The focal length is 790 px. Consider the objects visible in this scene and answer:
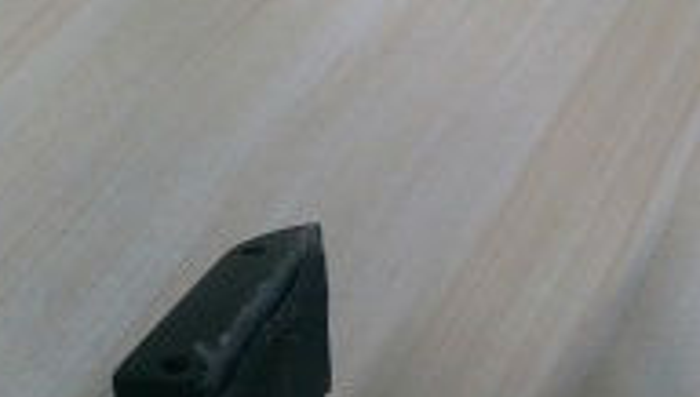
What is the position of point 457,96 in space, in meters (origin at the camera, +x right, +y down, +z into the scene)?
(0.021, -0.019, 0.149)

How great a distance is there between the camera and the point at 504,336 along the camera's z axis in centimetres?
13.0

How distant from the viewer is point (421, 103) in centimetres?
14.8

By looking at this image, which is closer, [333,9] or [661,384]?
[661,384]

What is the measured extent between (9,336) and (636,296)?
0.100 metres

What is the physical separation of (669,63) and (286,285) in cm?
10.4

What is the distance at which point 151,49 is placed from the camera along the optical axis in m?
0.153

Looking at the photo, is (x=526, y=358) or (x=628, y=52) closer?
(x=526, y=358)

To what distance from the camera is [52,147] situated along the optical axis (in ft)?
0.476

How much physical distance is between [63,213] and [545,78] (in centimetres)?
8.7

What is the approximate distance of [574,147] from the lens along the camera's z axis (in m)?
0.144

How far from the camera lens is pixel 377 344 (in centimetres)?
13.0

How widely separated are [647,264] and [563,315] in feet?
0.062

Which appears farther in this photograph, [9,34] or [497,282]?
[9,34]

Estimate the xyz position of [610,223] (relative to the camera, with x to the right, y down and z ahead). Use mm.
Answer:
(47, 5, 138)

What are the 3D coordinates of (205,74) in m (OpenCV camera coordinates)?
(-0.025, -0.022, 0.151)

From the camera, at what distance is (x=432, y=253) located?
0.136 meters

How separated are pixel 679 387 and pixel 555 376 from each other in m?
0.022

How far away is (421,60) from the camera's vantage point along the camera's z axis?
0.499ft

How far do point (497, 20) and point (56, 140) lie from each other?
0.269ft

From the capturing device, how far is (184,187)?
0.142 metres
